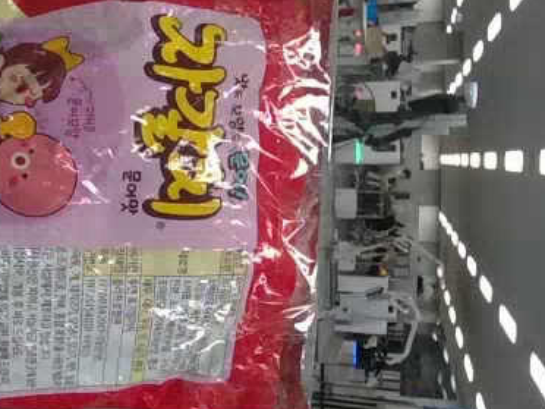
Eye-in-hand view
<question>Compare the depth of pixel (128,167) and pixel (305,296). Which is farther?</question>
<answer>Pixel (305,296).</answer>
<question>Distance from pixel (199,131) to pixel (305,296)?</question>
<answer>75 mm.</answer>
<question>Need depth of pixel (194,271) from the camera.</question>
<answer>193 mm.</answer>
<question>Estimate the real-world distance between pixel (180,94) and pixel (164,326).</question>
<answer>79 mm.</answer>
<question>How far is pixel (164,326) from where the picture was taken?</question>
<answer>196 mm.</answer>
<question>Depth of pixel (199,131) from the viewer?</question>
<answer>188 mm.</answer>
